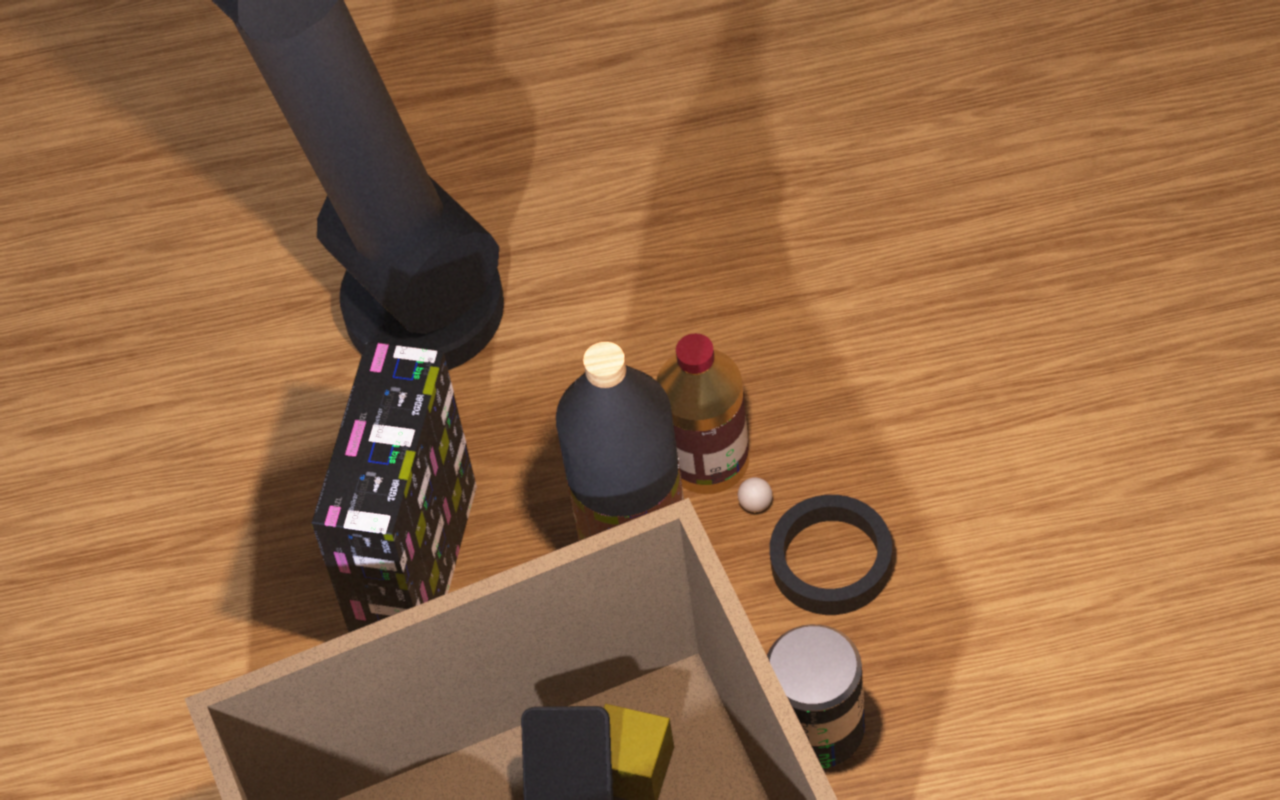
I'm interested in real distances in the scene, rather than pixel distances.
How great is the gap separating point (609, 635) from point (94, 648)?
0.443 metres

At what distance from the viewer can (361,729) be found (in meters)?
2.446

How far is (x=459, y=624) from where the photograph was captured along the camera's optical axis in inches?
93.61

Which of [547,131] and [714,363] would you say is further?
[547,131]

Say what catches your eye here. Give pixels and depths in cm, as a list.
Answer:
- bottle (706,415): 254.5 cm
- can (822,688): 241.8 cm

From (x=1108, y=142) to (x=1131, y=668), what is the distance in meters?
0.516

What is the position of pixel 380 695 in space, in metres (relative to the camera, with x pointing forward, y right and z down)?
(2.416, -0.196, 0.223)

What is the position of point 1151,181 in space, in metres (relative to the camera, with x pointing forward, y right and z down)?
(2.775, 0.444, -0.190)

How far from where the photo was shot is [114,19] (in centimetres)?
296.8

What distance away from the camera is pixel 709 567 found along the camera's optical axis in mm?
2356

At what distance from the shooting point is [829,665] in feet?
7.966

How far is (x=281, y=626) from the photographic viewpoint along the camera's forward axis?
2.611 metres

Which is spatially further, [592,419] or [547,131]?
[547,131]

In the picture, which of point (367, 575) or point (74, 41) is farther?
point (74, 41)

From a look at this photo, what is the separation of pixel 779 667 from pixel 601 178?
1.898ft

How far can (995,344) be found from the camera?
8.856 feet

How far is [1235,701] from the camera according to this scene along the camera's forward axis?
2505 mm

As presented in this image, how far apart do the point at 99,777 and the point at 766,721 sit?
1.863 ft
